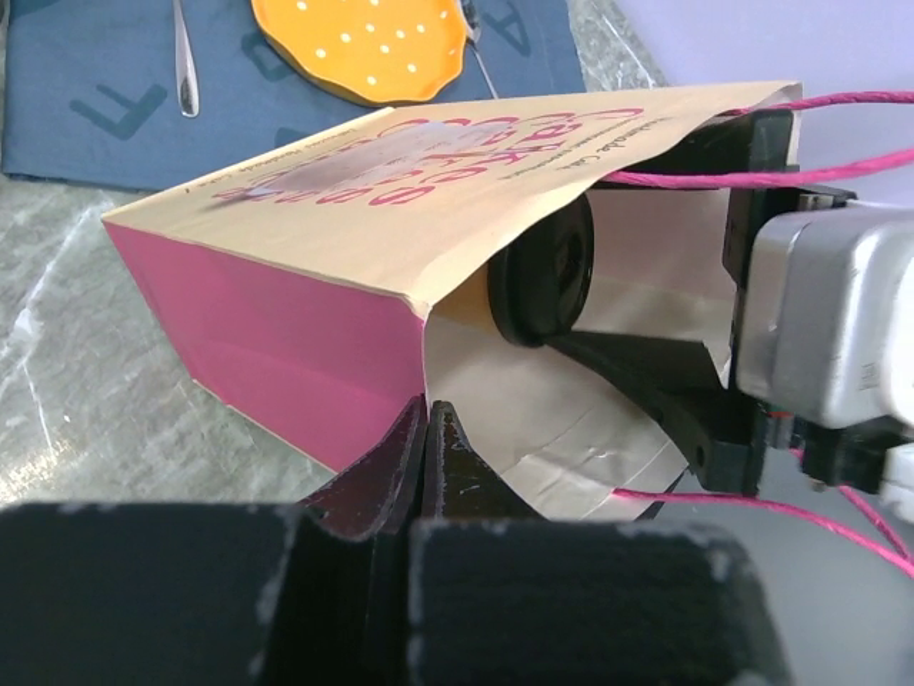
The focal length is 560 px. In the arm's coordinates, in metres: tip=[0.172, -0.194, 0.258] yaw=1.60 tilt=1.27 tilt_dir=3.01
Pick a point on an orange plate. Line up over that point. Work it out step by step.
Orange plate: at (369, 50)
Spot straight below the gripper: (265, 490)
Gap right in the image ≈ 0.033 m
Gap up in the image ≈ 0.363 m
Image right, in the arm's axes = (cos(yaw), sin(yaw)) = (cos(1.60), sin(1.60)) = (-0.029, 1.000)
Image up, in the arm's axes = (-sin(yaw), cos(yaw)) = (-1.000, -0.029)
Move = gap right × image right + gap up × image up = 0.033 × (-0.029, 1.000) + 0.363 × (-1.000, -0.029) = (-0.364, 0.022) m
Goal = tip + move = (0.172, -0.194) + (-0.364, 0.022) = (-0.192, -0.172) m
Distance to move = √((-0.364)² + 0.022²) = 0.365 m
Lined up to begin with (within 0.02 m)? 0.365 ≥ 0.02, so no
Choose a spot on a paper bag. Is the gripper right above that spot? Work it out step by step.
Paper bag: at (293, 270)
Spot straight below the gripper: (265, 490)
Gap right in the image ≈ -0.040 m (measured parallel to the ground, though from here the point appears right of the landing spot)
Gap up in the image ≈ 0.036 m
Image right, in the arm's axes = (cos(yaw), sin(yaw)) = (cos(1.60), sin(1.60)) = (-0.029, 1.000)
Image up, in the arm's axes = (-sin(yaw), cos(yaw)) = (-1.000, -0.029)
Move = gap right × image right + gap up × image up = -0.040 × (-0.029, 1.000) + 0.036 × (-1.000, -0.029) = (-0.035, -0.041) m
Goal = tip + move = (0.172, -0.194) + (-0.035, -0.041) = (0.137, -0.235) m
Distance to move = √((-0.035)² + (-0.041)²) = 0.054 m
Lined up (within 0.02 m)? 0.054 ≥ 0.02, so no
